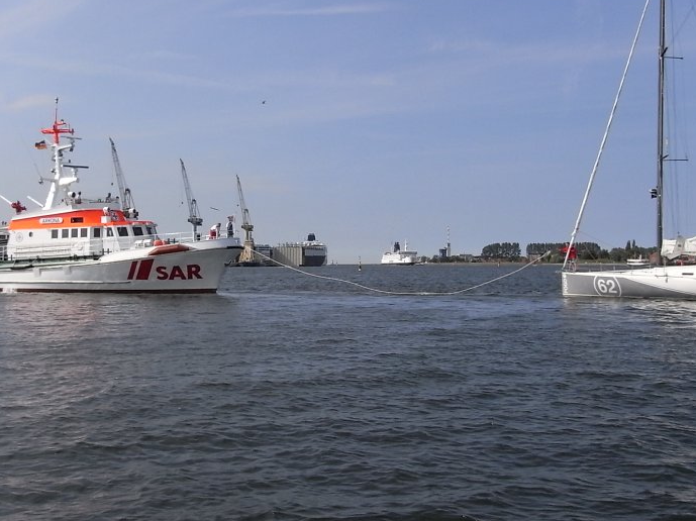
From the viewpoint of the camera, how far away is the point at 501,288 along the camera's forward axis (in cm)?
6324

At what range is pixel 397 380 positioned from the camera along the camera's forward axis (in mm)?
17664

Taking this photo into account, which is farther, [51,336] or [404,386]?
[51,336]

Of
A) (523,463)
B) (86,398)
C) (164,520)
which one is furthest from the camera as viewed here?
(86,398)

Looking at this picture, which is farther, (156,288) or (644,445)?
(156,288)

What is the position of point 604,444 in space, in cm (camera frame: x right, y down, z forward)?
(422, 303, 1199)

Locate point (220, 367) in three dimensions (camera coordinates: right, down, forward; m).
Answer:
(-3.39, 2.83, 19.37)

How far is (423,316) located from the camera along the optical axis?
34.2 meters

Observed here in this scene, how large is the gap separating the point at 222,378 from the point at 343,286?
4878cm

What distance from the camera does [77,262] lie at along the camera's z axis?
1751 inches

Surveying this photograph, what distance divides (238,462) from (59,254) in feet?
128

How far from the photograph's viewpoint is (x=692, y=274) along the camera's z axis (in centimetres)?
3829

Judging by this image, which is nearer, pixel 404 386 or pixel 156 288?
pixel 404 386

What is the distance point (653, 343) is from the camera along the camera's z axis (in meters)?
23.6

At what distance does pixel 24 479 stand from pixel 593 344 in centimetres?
1826

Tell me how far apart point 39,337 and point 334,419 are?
15937 millimetres

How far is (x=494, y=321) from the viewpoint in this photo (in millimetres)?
31857

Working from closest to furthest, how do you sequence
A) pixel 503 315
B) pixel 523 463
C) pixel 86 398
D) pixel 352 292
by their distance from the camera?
pixel 523 463, pixel 86 398, pixel 503 315, pixel 352 292

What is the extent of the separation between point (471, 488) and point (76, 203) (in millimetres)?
42261

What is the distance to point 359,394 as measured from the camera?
15951 mm

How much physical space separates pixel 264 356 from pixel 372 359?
318 centimetres

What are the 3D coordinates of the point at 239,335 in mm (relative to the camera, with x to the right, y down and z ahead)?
(-3899, 2703, 26146)

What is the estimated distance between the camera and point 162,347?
74.7ft
